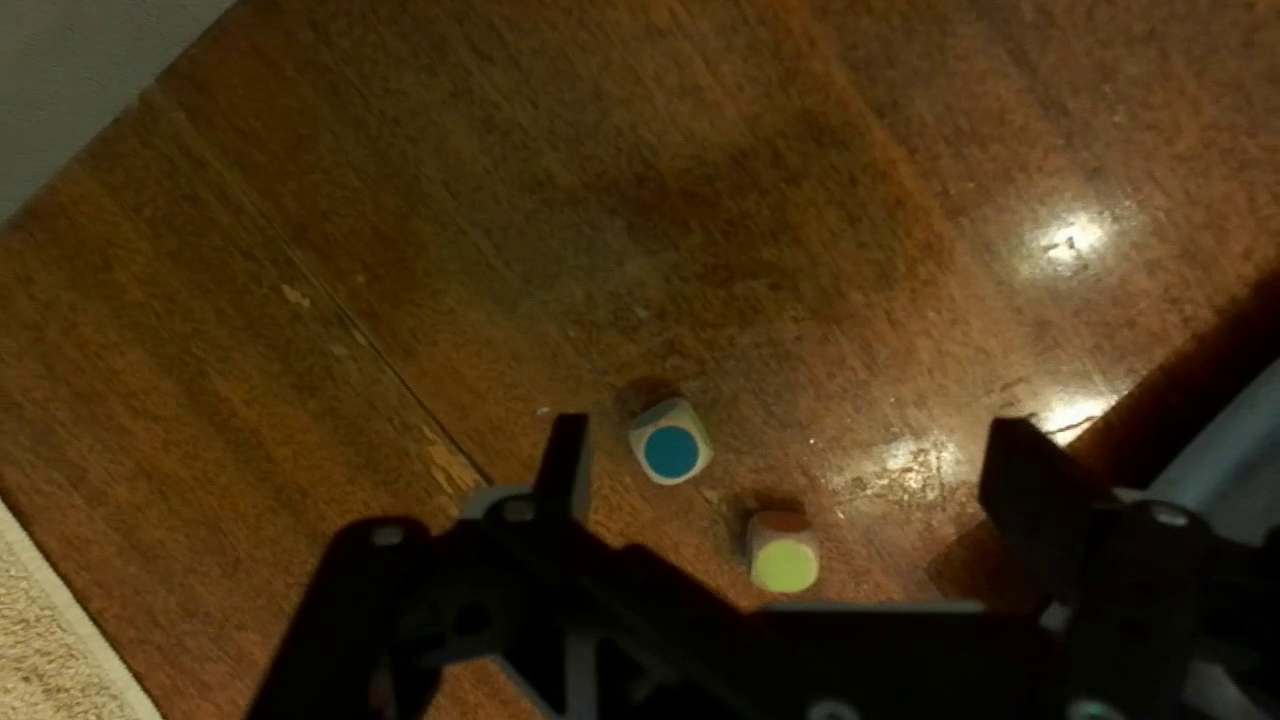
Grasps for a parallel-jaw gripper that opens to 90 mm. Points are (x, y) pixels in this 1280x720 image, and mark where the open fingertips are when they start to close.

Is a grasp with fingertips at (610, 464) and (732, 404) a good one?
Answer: Yes

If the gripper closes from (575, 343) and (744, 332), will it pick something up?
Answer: No

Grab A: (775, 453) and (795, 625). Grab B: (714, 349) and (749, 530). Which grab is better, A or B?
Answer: A

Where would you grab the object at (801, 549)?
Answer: [[714, 542], [846, 541]]

